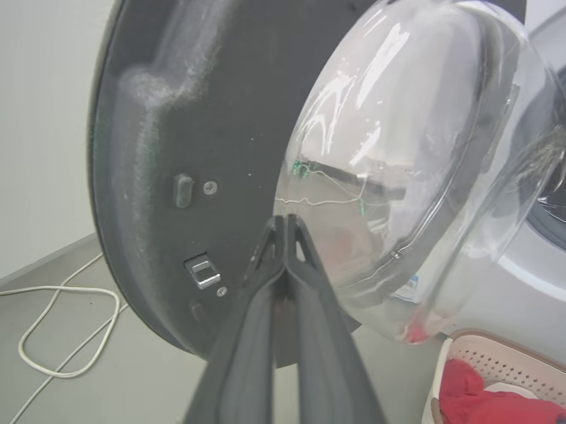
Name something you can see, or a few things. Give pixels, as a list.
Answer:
- washing machine door (159,118)

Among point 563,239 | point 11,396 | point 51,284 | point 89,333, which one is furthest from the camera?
point 51,284

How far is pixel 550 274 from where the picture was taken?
1.495ft

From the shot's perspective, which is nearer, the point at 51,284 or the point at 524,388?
the point at 524,388

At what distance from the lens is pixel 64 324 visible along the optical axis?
2.239 ft

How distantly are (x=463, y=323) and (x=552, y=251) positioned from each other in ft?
0.739

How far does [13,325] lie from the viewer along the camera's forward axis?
0.691 metres

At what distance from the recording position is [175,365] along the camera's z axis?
60.6 centimetres

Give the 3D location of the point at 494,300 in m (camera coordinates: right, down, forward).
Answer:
(0.396, 0.166, 0.516)

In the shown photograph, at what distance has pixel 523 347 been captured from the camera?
18.33 inches

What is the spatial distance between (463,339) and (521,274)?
0.154m

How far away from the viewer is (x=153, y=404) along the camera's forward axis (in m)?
0.544

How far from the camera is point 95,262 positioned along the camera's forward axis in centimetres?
85.2

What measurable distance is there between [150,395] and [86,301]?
0.323m

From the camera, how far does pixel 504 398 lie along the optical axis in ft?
1.431

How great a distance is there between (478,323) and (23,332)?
99.4 cm

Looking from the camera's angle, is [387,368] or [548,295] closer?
[548,295]

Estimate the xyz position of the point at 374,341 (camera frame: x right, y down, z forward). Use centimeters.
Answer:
(20.4, 28.9, 63.8)
